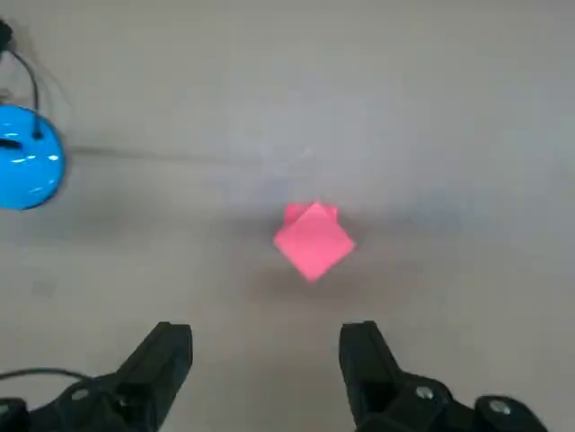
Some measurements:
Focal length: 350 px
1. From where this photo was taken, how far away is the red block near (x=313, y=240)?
Maybe 35 cm.
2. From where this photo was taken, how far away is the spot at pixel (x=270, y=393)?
Maybe 51 cm.
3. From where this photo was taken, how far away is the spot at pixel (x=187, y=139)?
Maybe 47 cm.
